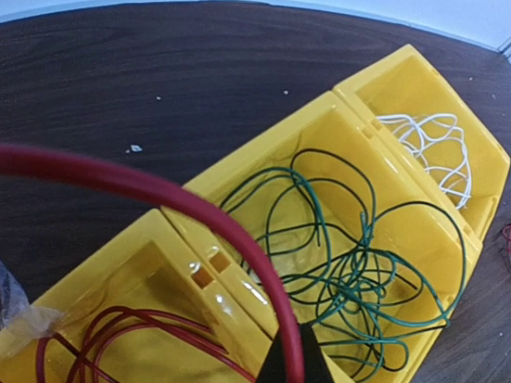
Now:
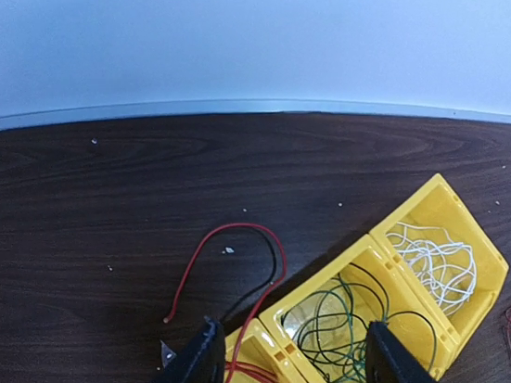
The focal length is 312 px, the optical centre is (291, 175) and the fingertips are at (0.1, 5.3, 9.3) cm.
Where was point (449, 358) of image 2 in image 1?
[468, 274]
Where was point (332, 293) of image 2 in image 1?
[286, 198]
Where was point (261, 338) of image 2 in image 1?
[167, 244]
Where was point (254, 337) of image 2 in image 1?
[153, 244]
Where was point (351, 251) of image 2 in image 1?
[309, 110]
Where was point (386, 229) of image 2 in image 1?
[355, 87]
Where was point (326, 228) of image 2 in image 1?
[268, 118]
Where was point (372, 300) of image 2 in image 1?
[344, 203]
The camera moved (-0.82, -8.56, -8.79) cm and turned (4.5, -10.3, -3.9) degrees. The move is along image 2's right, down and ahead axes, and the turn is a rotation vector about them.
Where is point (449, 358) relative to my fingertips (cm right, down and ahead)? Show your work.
Match in image 1: (468, 274)
Lens distortion: too large to triangulate
Estimated depth: about 23.6 cm
Right of the camera: about 14.9 cm
Down from the camera: about 17.3 cm
Offset = (right, down, depth) - fingertips = (14.9, 17.3, 23.6) - (0.1, 5.3, 9.3) = (14.8, 12.0, 14.3) cm
Between the fingers? no
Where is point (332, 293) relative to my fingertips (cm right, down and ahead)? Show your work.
Match in image 1: (286, 198)
Lens distortion: too large to triangulate
Estimated depth: about 30.1 cm
Right of the camera: about 4.1 cm
Down from the camera: about 12.0 cm
Offset = (right, down, depth) - fingertips = (4.1, 12.0, 30.1) - (0.1, 5.3, 9.3) = (4.0, 6.7, 20.8) cm
Between the fingers? no
